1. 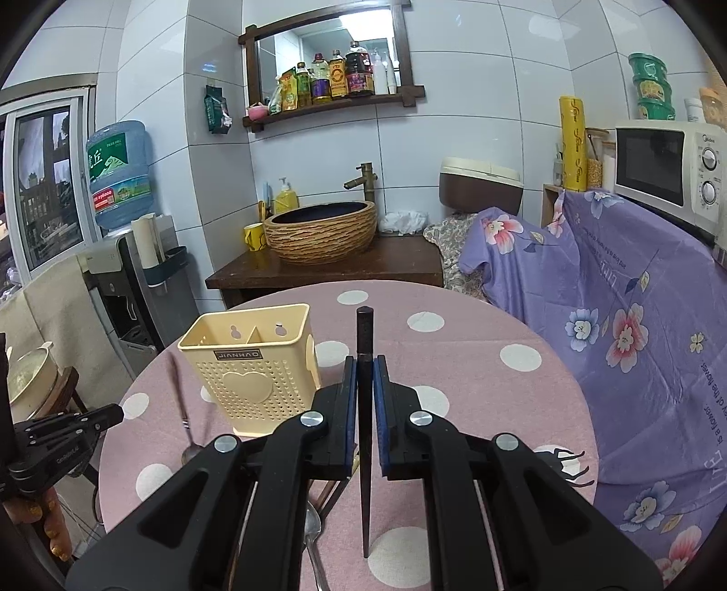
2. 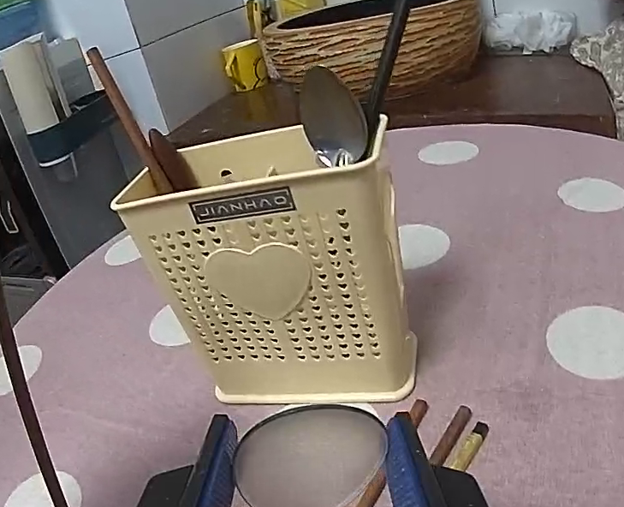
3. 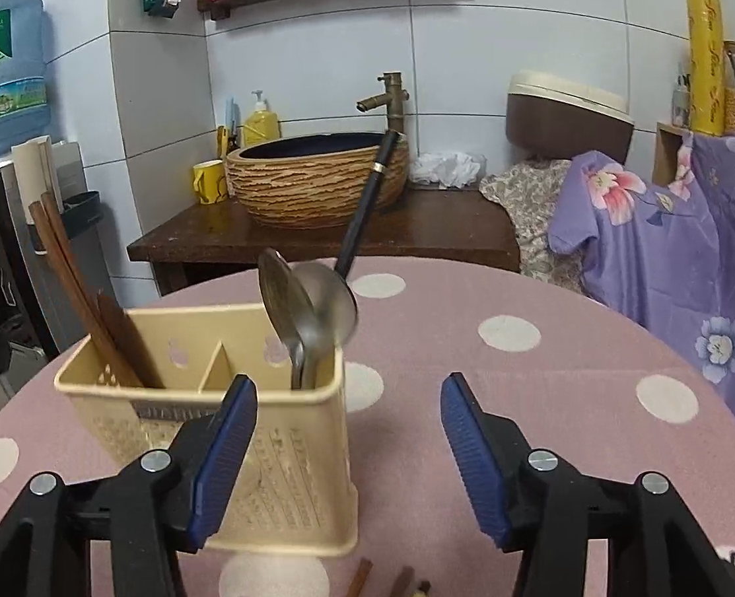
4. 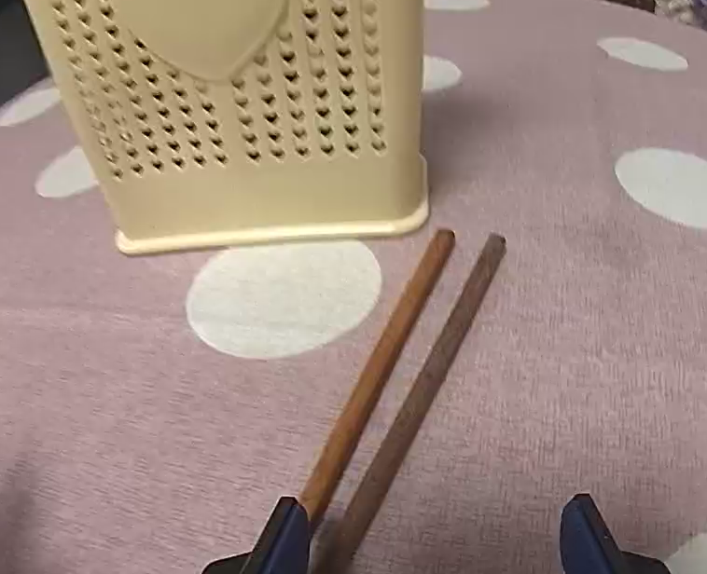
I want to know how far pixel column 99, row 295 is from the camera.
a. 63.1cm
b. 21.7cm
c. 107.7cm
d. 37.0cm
b.
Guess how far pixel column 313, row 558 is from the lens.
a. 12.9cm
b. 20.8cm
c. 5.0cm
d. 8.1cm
a.
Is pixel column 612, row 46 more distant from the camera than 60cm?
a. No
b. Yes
a.
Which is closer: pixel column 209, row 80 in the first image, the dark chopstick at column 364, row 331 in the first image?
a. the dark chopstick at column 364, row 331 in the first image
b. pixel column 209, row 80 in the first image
a.
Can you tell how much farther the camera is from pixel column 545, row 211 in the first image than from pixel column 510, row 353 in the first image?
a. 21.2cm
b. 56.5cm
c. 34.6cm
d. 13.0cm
b.
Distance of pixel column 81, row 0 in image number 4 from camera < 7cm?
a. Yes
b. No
b.
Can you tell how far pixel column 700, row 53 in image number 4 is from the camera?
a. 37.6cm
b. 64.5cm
a.
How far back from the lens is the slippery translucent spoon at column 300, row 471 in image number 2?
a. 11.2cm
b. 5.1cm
a.
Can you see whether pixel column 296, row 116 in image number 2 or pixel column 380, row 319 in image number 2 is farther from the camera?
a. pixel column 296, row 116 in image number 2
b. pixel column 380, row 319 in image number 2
a.
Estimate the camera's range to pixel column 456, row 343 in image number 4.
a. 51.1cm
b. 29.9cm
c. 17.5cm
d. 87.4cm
c.
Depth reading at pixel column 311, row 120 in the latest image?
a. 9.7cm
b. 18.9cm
b.
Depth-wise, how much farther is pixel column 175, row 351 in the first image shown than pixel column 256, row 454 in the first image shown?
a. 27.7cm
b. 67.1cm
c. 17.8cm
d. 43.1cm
d.
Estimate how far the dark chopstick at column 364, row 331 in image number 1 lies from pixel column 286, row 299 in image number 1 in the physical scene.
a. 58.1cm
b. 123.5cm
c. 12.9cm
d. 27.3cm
a.
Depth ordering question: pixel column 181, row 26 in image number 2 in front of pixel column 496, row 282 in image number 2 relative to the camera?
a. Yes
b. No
b.
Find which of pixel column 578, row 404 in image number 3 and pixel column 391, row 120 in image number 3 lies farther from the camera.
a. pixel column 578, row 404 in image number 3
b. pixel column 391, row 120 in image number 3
b.
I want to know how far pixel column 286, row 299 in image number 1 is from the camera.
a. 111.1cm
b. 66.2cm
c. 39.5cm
b.
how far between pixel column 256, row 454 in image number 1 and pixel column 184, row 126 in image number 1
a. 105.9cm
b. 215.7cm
a.
